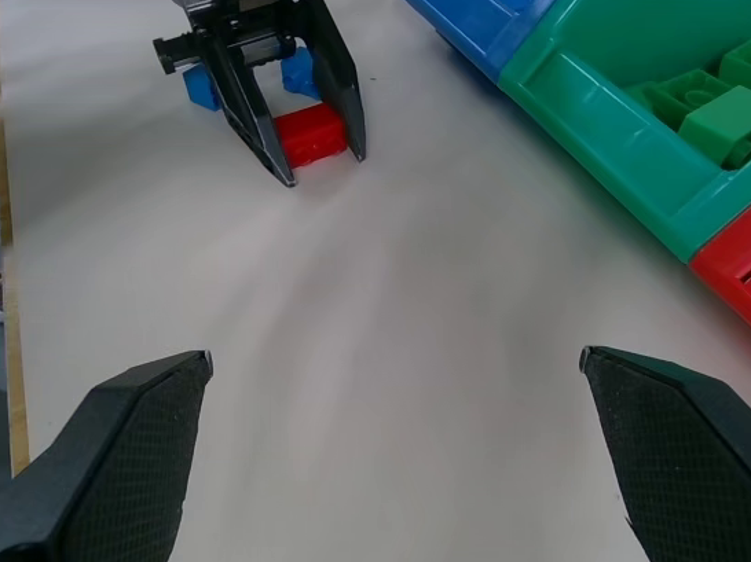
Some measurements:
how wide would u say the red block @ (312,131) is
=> 0.030 meters wide.
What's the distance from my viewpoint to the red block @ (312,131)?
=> Its depth is about 0.241 meters.
